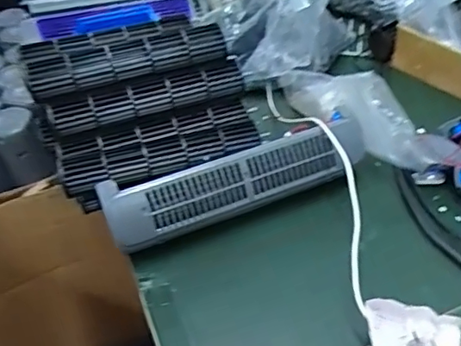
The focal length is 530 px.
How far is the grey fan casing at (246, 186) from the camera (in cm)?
60.0
